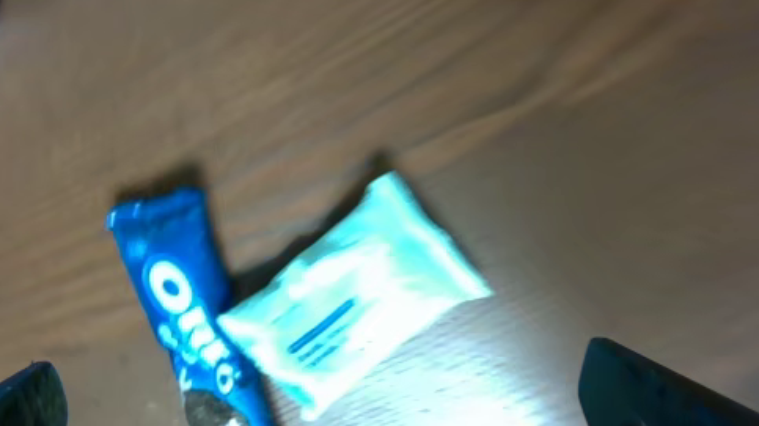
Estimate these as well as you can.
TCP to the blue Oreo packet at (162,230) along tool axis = 0.180 m
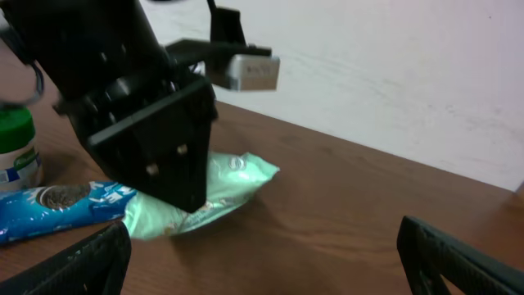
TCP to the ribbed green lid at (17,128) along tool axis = 0.157 m
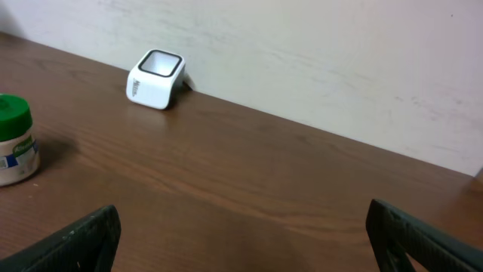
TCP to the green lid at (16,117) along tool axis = 0.157 m
